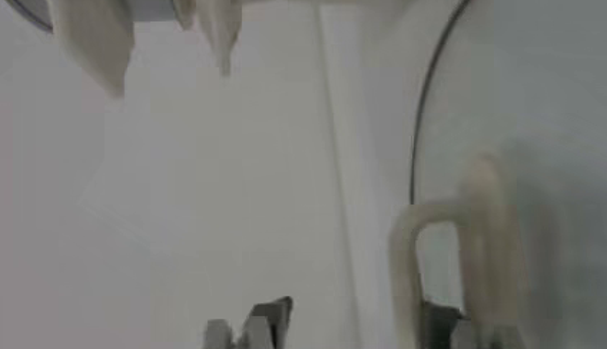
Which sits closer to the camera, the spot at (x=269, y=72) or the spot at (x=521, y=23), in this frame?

the spot at (x=521, y=23)

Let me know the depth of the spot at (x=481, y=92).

24.3 centimetres

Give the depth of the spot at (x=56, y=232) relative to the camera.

54.3 centimetres

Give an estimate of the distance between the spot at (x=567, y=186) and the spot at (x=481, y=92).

7.4 centimetres

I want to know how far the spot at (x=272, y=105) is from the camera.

57.5 centimetres

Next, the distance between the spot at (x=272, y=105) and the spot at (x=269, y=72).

4.0 centimetres

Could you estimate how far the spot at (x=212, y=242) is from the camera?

56.0 centimetres

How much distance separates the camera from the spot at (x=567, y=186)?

18.9 centimetres

